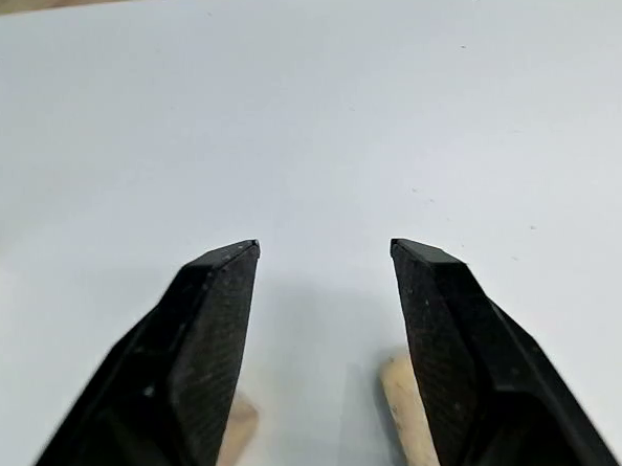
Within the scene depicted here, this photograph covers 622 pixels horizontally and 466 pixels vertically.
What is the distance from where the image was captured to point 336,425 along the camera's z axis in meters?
0.111

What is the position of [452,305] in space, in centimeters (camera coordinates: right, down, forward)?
(2.8, 1.4, 6.2)

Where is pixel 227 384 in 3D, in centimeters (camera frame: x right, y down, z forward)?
(-2.0, 3.6, 7.5)

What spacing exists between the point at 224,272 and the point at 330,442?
0.252 ft

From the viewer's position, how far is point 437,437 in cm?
6.8

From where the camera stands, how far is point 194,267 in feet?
0.239

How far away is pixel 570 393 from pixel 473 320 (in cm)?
2.0

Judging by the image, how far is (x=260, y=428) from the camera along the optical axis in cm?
11.3

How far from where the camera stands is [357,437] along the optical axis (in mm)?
109

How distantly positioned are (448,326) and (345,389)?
2.72 inches

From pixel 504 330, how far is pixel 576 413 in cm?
1.7

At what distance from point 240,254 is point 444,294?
2.01 inches

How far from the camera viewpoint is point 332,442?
109mm

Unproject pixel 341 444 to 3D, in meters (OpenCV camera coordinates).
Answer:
(0.011, 0.073, 0.108)

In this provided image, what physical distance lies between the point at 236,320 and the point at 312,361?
51 millimetres

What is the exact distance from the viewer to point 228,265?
77 millimetres

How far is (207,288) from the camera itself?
0.218 ft

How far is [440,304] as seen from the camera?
0.210ft
